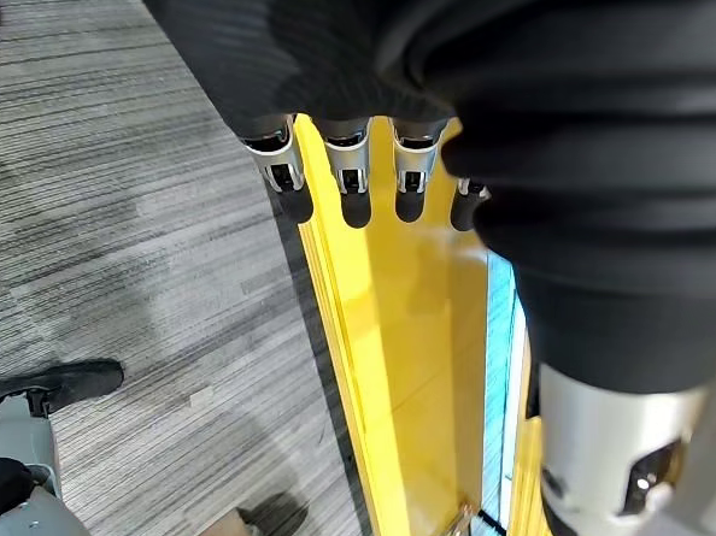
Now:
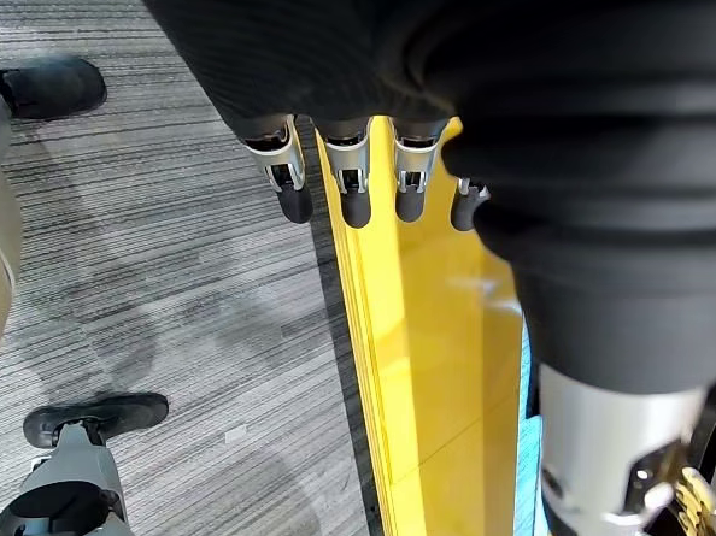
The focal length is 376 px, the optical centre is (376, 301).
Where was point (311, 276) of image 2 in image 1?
[268, 228]
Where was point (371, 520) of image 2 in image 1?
[349, 469]
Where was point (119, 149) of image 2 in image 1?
[26, 84]
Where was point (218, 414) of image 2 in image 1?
[180, 378]
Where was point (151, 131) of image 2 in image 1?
[62, 62]
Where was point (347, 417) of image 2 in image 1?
[319, 372]
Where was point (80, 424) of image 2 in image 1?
[23, 396]
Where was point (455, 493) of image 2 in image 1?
[428, 436]
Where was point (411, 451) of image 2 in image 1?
[383, 400]
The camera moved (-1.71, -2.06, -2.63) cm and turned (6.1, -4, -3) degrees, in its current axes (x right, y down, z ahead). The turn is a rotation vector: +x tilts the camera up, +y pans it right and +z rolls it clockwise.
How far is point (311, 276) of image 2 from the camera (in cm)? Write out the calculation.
In image 1: (268, 228)
Lens distortion: small
With the camera's turn undone = (268, 228) rotated by (-6.1, 4, 3) degrees = (300, 265)
Parallax in x = 300 − 311 = -11 px
Pixels from centre = 300 − 376 = -76 px
Depth = (focal length × move right − pixels from centre × move ahead) ÷ parallax = (376 × (-1.71) − (-76) × (-2.63)) ÷ (-11) = (-642.96 − 199.88) ÷ (-11) = -842.84 ÷ (-11) = 76.6 cm
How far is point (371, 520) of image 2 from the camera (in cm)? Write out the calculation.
In image 1: (349, 469)
Lens distortion: small
With the camera's turn undone = (349, 469) rotated by (-6.1, 4, 3) degrees = (364, 518)
Parallax in x = 364 − 371 = -7 px, too small to triangulate
Depth by eye ≈ 105.0 cm
